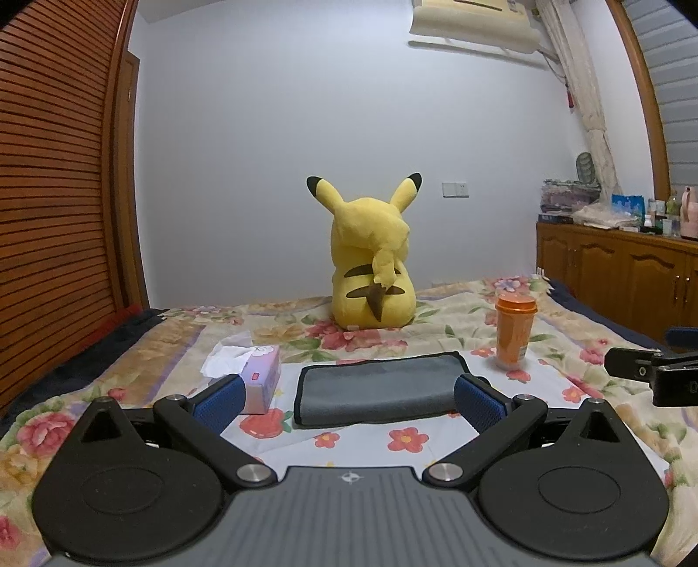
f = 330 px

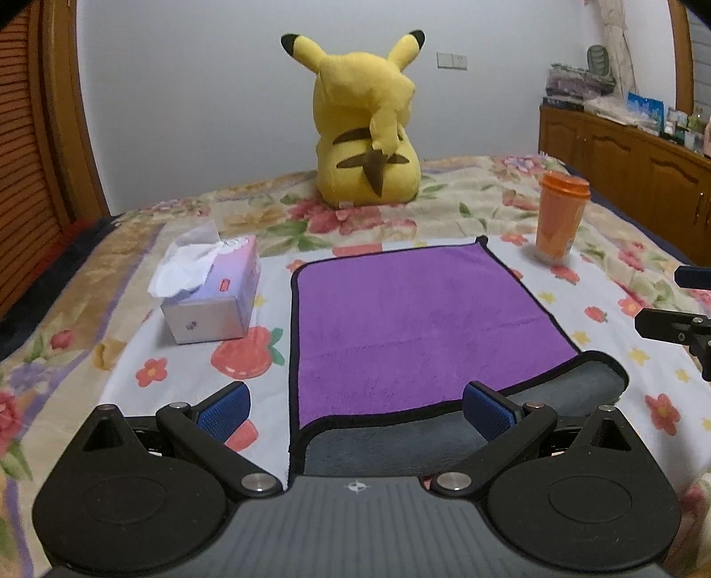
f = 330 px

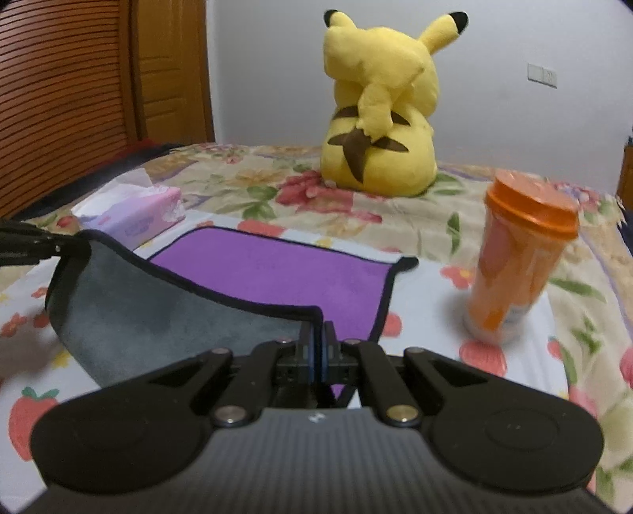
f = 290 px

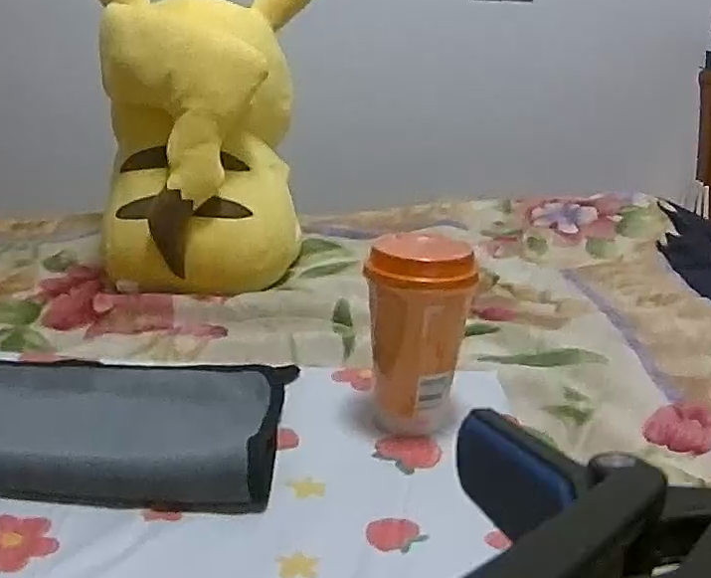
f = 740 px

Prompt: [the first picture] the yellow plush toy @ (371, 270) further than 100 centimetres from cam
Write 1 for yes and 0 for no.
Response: 0

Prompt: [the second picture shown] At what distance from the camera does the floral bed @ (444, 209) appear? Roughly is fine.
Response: approximately 66 centimetres

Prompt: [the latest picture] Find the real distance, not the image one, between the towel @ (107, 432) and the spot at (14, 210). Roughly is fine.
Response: approximately 158 centimetres

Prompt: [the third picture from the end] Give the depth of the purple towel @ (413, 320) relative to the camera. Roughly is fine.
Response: approximately 35 centimetres

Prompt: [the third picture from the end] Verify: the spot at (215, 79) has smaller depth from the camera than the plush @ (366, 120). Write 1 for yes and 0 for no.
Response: 0

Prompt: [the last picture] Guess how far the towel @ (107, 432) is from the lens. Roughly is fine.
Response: approximately 48 centimetres

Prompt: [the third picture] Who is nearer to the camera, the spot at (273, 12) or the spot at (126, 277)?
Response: the spot at (126, 277)

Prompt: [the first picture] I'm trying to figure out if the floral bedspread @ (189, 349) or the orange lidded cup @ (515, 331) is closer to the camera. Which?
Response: the orange lidded cup

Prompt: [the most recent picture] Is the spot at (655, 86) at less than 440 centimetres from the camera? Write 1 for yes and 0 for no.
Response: 1

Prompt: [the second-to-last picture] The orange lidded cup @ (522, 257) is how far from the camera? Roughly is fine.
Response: approximately 17 centimetres

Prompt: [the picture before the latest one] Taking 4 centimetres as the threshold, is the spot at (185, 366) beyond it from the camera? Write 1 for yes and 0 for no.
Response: 1

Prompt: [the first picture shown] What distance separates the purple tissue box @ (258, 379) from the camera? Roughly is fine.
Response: approximately 47 centimetres

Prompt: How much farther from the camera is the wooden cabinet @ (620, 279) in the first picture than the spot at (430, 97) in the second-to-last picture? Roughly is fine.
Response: 67 centimetres

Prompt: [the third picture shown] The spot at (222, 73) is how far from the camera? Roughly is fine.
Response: approximately 158 centimetres

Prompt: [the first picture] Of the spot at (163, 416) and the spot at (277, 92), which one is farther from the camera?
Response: the spot at (277, 92)

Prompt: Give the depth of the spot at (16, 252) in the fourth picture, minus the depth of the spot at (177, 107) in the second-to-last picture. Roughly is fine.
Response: -48 centimetres

